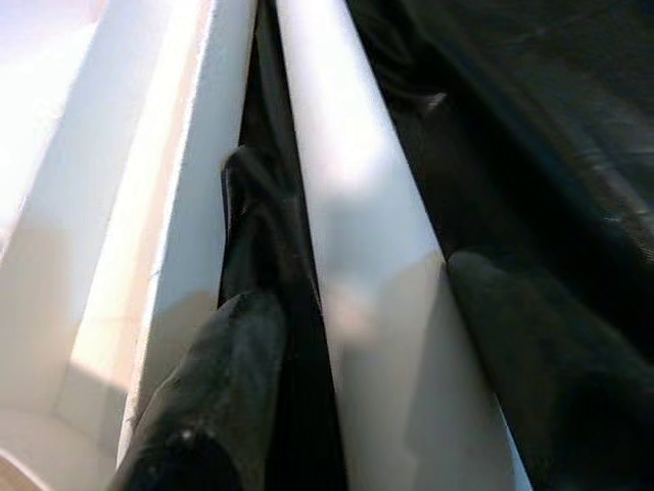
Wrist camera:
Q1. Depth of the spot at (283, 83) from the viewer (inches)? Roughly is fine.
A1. approximately 7 in

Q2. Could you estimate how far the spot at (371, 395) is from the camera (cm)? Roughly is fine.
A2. approximately 9 cm

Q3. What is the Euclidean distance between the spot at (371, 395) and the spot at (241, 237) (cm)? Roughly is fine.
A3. approximately 6 cm

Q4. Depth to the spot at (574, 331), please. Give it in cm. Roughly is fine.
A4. approximately 6 cm

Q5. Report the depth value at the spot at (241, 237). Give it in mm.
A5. approximately 124 mm

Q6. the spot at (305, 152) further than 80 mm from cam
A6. yep

